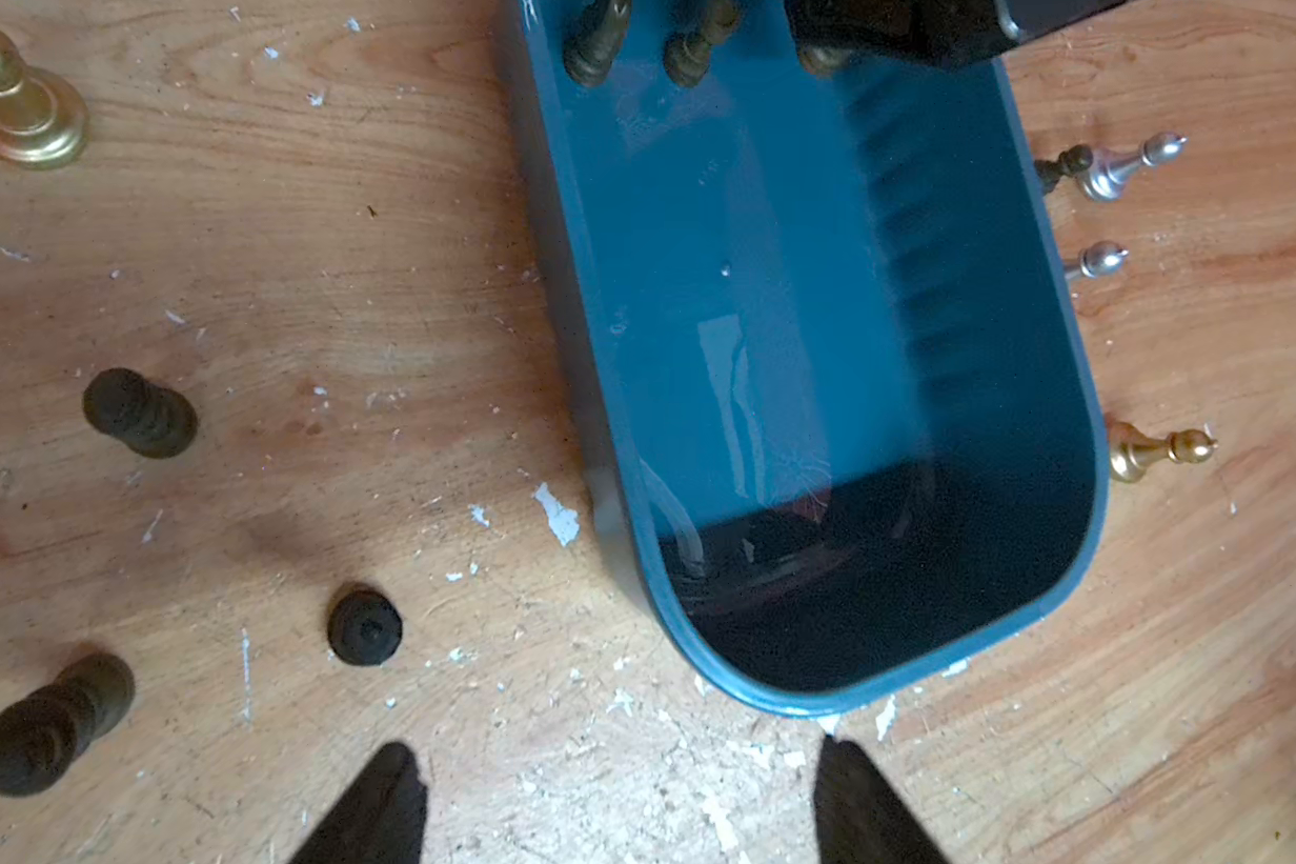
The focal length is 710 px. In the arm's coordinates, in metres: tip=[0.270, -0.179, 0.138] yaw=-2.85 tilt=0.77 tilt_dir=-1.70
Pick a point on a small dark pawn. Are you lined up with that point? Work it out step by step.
Small dark pawn: pixel (40, 734)
Going straight down, the gripper lands at: (455, 653)
Offset right in the image ≈ -0.084 m
Offset up in the image ≈ -0.003 m
Image right, in the arm's axes = (cos(yaw), sin(yaw)) = (cos(-2.85), sin(-2.85)) = (-0.958, -0.287)
Image up, in the arm's axes = (-sin(yaw), cos(yaw)) = (0.287, -0.958)
Move = offset right · image right + offset up · image up = -0.084 · (-0.958, -0.287) + (-0.003) · (0.287, -0.958) = (0.080, 0.027) m
Goal = tip + move = (0.270, -0.179) + (0.080, 0.027) = (0.350, -0.152) m
Length of the move = √(0.080² + 0.027²) = 0.084 m
Lined up (within 0.02 m)? 0.084 ≥ 0.02, so no
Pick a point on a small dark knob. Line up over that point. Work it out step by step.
Small dark knob: pixel (138, 409)
Going straight down, the gripper lands at: (455, 653)
Offset right in the image ≈ -0.076 m
Offset up in the image ≈ 0.055 m
Image right, in the arm's axes = (cos(yaw), sin(yaw)) = (cos(-2.85), sin(-2.85)) = (-0.958, -0.287)
Image up, in the arm's axes = (-sin(yaw), cos(yaw)) = (0.287, -0.958)
Move = offset right · image right + offset up · image up = -0.076 · (-0.958, -0.287) + 0.055 · (0.287, -0.958) = (0.089, -0.031) m
Goal = tip + move = (0.270, -0.179) + (0.089, -0.031) = (0.359, -0.210) m
Length of the move = √(0.089² + (-0.031)²) = 0.094 m
Lined up already (within 0.02 m)? 0.094 ≥ 0.02, so no
